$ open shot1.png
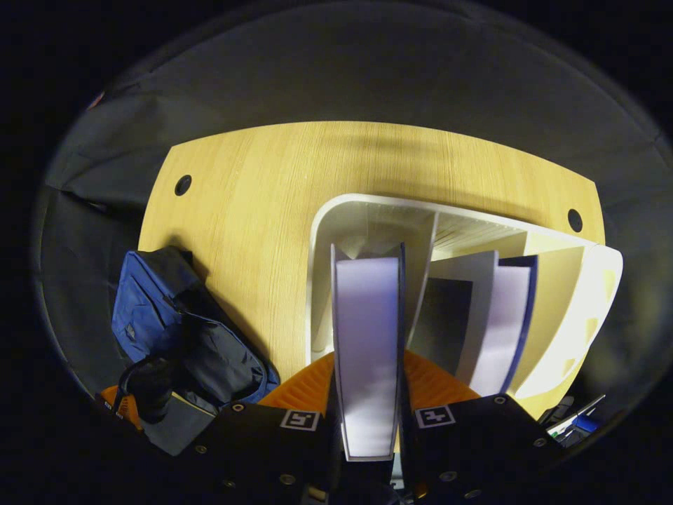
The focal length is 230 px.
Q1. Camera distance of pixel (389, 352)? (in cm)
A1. 10.9 centimetres.

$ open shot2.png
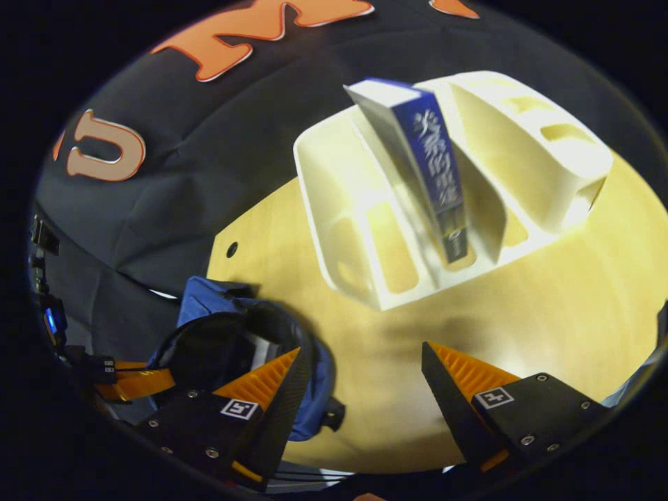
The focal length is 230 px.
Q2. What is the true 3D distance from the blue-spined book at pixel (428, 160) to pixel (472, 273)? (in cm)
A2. 18.9 centimetres.

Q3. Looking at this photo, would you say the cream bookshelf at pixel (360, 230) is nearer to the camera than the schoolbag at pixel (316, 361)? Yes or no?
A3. No.

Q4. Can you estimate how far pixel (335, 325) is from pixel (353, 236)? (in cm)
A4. 15.3 centimetres.

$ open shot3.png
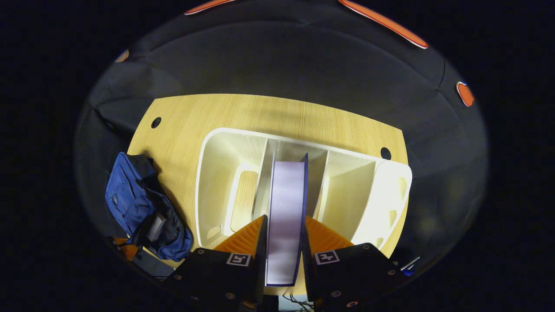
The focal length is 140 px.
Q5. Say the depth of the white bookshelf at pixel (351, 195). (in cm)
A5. 22.3 centimetres.

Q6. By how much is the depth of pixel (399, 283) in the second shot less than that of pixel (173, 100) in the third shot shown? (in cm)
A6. 9.6 centimetres.

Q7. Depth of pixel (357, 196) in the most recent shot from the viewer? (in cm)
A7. 20.2 centimetres.

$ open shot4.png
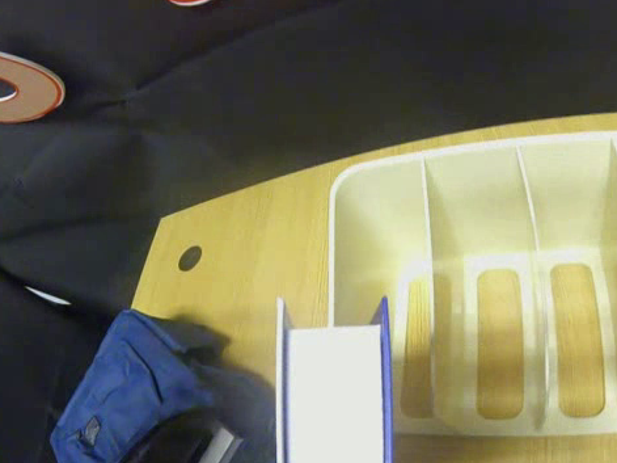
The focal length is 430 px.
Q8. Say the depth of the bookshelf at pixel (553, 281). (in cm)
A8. 39.4 centimetres.

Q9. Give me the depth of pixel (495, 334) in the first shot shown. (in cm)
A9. 9.0 centimetres.

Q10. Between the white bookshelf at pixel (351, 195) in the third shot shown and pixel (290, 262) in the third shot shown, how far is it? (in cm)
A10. 17.5 centimetres.

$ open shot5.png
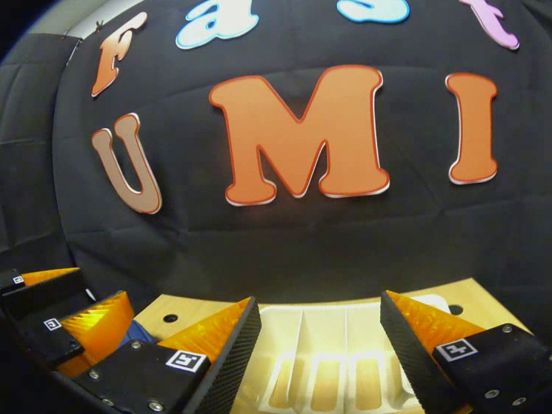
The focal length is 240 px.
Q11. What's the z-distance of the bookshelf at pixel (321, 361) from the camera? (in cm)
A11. 39.8 centimetres.

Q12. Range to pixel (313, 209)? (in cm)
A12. 51.2 centimetres.

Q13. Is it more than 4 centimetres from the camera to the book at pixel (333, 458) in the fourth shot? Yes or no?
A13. Yes.

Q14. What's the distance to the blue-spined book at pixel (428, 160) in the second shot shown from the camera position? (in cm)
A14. 11.2 centimetres.

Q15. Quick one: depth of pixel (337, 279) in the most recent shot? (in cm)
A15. 58.4 centimetres.

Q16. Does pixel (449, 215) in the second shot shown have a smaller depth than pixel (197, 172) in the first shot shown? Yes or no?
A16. Yes.

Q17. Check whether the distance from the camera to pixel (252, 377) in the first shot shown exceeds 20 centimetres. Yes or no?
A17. Yes.

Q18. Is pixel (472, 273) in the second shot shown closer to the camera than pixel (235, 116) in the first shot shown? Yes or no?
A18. Yes.

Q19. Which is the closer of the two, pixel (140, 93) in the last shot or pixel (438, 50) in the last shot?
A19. Pixel (438, 50) in the last shot.

